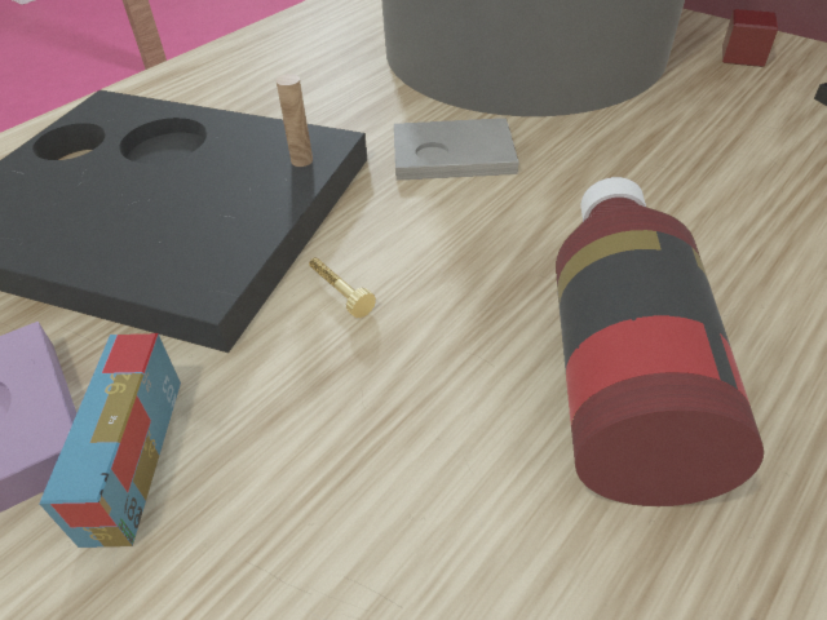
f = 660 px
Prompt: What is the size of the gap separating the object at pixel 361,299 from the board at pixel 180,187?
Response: 1.3 cm.

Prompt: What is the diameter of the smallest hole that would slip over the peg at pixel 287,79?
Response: 1.3 cm.

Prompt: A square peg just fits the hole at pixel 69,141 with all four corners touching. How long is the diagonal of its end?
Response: 4.3 cm.

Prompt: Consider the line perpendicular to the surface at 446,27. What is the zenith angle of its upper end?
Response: 89°.

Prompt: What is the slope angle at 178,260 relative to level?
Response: 0°.

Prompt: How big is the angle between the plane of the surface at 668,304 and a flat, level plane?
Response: 4°.

